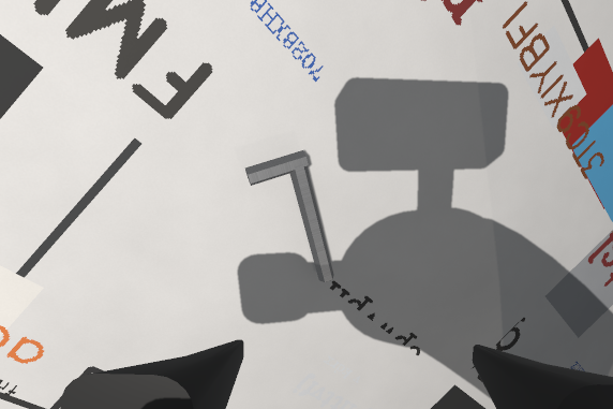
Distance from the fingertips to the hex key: eight centimetres.
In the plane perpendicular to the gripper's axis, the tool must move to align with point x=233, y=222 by six centimetres left and four centimetres up.
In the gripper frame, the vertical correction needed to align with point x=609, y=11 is fourteen centimetres up.
